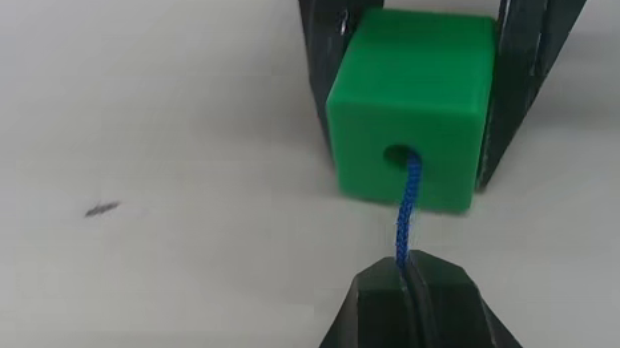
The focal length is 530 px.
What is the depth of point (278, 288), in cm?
11.1
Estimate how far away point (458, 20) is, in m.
0.114
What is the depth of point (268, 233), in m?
0.120
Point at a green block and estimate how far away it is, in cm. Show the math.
Position in the image: (414, 81)
Edges: (330, 93), (485, 117)
Size in the image = √((485 - 330)² + (117 - 93)²) = 157 px
True size ≈ 3.0 cm
Depth = focal length × true size / size in the image = 530 × 3.0 / 157 = 10.1 cm
